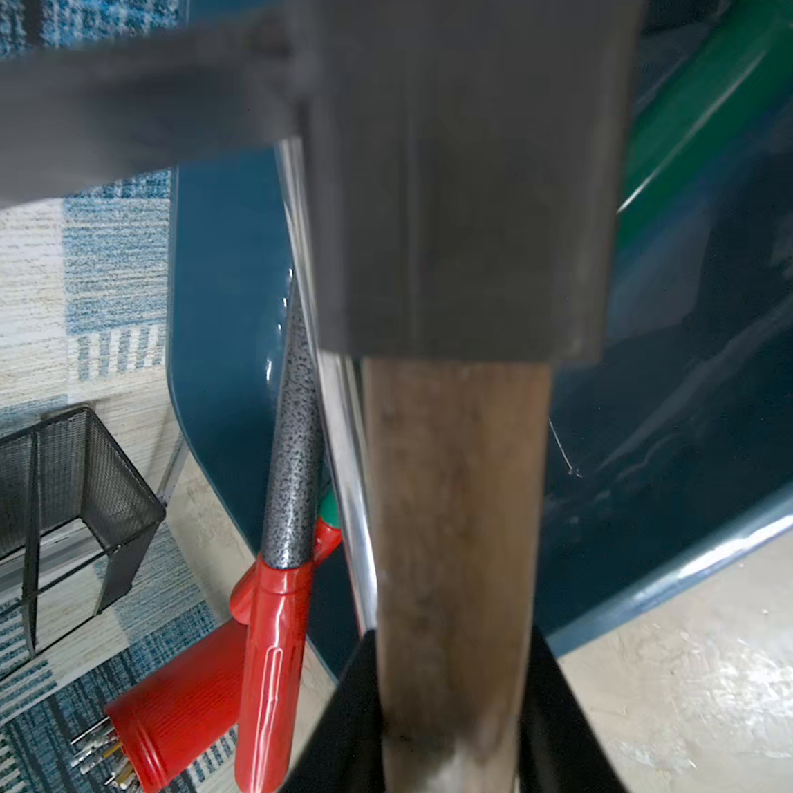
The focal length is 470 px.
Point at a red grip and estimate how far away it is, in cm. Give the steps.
Position in the image: (278, 621)
Endpoints: (243, 675), (299, 682)
Size in pixels = sqrt((299 - 243)^2 + (682 - 675)^2) = 56 px
Actual size: about 2.6 cm
Depth = focal length * actual size / size in pixels = 470 * 2.6 / 56 = 21.8 cm
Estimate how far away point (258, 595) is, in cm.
20.9
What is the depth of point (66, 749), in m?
0.620
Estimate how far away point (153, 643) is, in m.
0.715
